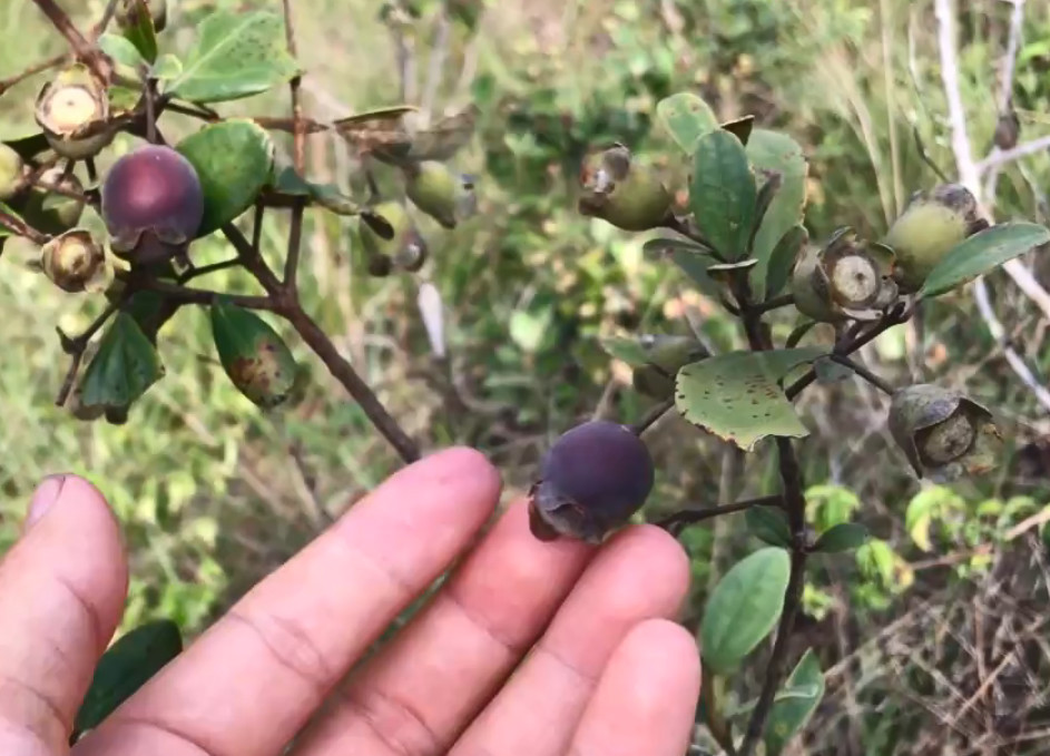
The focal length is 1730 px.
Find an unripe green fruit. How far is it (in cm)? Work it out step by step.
Position in the image: (931, 232)
Endpoints: (895, 276), (965, 188)
Apparent size = sqrt((965 - 895)^2 + (276 - 188)^2) = 112 px
Physical size: about 1.7 cm
Depth = focal length * physical size / apparent size = 1730 * 1.7 / 112 = 26.3 cm
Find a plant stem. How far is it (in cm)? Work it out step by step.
Position in the image: (352, 382)
Endpoints: (291, 307), (415, 460)
Apparent size = sqrt((415 - 291)^2 + (460 - 307)^2) = 197 px
Physical size: about 3.8 cm
Depth = focal length * physical size / apparent size = 1730 * 3.8 / 197 = 33.4 cm
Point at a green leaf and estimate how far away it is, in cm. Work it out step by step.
Position in the image: (785, 196)
Endpoints: (769, 294), (783, 134)
Apparent size = sqrt((783 - 769)^2 + (294 - 134)^2) = 161 px
Physical size: about 2.8 cm
Depth = focal length * physical size / apparent size = 1730 * 2.8 / 161 = 30.1 cm
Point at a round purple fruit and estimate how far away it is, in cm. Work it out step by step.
Position in the image: (590, 482)
Endpoints: (536, 536), (638, 438)
Apparent size = sqrt((638 - 536)^2 + (536 - 438)^2) = 141 px
Physical size: about 2.4 cm
Depth = focal length * physical size / apparent size = 1730 * 2.4 / 141 = 29.4 cm
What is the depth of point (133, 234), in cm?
28.3
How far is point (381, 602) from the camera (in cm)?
34.5
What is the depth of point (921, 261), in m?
0.267
